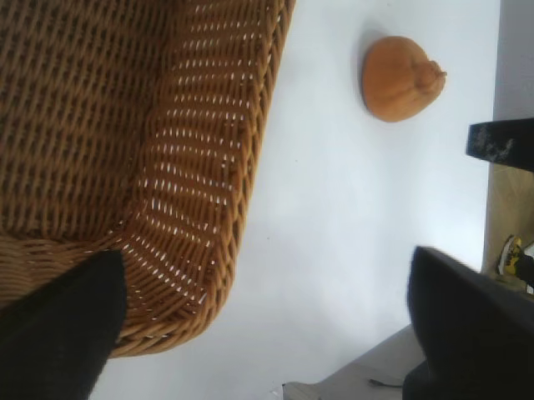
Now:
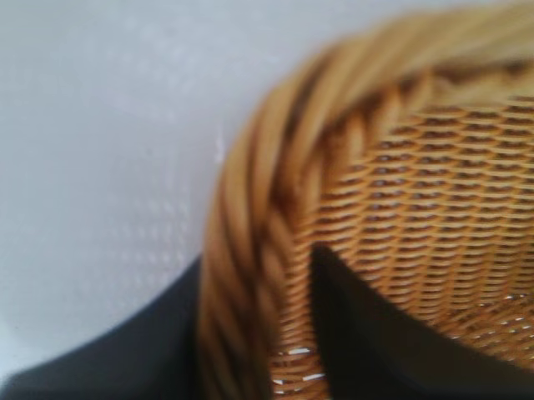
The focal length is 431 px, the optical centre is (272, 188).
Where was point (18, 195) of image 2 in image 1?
out of view
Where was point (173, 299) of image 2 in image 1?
on the gripper
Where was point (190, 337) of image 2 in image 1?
on the gripper
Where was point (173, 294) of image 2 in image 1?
on the gripper
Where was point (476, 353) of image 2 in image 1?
on the gripper
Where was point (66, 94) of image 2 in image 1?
out of view
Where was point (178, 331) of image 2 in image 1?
on the gripper
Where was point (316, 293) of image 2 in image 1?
on the gripper
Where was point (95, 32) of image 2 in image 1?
out of view
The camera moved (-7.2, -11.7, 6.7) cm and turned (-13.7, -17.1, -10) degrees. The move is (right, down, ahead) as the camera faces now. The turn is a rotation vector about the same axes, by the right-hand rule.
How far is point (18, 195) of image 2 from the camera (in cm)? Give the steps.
Same point in image 1: out of view, so can't triangulate
Estimated depth ~ 14.2 cm
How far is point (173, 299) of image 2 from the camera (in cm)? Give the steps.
Same point in image 1: it moves with the camera, so can't triangulate
Estimated depth ~ 8.9 cm
